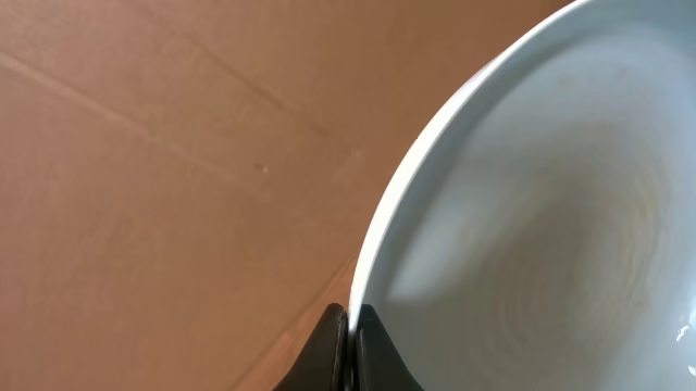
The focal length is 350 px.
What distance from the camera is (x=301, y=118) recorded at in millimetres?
513

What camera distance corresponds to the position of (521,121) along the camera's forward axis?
3.49 inches

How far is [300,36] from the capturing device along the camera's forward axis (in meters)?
0.46

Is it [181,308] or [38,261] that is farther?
[181,308]

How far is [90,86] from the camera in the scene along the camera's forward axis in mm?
424

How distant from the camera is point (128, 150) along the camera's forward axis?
473 mm

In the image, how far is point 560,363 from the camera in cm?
12.8

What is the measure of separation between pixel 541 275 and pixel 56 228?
0.62 m

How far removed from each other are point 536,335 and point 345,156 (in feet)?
1.52

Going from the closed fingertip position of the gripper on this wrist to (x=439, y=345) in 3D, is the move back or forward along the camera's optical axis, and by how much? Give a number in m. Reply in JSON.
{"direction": "forward", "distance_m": 0.020}

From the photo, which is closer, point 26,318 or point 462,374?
point 462,374

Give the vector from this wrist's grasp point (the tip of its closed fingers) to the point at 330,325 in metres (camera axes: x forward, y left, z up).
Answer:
(-0.017, 0.003, 0.005)

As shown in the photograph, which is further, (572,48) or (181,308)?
(181,308)

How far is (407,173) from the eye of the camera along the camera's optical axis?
3.52 inches

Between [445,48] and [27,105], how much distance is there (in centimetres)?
54.4

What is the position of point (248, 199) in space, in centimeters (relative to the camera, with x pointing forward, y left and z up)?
(55.8, 16.0, -0.4)

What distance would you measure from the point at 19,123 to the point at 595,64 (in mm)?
576

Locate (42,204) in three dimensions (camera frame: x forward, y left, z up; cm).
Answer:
(48.0, 42.2, -1.1)

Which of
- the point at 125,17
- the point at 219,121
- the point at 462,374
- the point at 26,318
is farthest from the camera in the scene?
the point at 26,318

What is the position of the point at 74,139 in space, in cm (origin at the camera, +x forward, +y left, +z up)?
(44.9, 35.4, 7.3)

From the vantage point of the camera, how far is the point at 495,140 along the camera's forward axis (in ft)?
0.29

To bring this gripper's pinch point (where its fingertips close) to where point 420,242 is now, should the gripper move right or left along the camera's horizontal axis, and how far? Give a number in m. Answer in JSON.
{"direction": "right", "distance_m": 0.020}

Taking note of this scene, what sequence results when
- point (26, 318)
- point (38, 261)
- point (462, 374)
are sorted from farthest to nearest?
1. point (26, 318)
2. point (38, 261)
3. point (462, 374)

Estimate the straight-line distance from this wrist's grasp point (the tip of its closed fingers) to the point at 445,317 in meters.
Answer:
0.04

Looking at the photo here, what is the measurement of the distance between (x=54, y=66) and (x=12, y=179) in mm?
168

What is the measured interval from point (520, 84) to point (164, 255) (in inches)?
23.87

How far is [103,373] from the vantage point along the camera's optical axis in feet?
2.19
